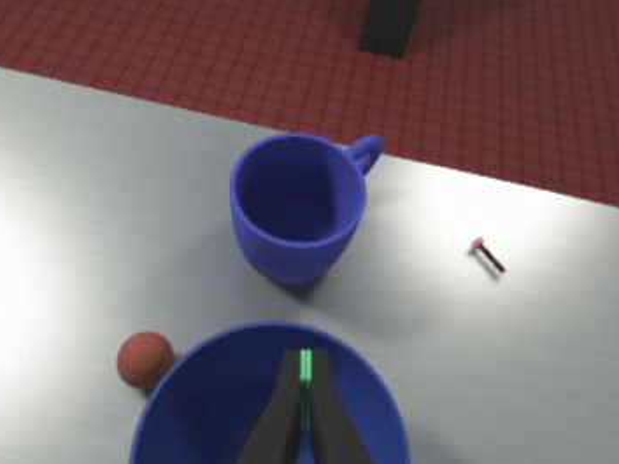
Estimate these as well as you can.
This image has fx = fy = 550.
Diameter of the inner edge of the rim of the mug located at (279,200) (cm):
7.0 cm
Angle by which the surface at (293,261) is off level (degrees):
88°
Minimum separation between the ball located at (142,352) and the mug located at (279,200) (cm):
6.3 cm
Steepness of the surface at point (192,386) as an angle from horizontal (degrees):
70°
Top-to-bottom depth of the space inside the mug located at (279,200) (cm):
5.6 cm
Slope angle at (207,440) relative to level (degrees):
44°
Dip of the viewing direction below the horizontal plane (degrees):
60°
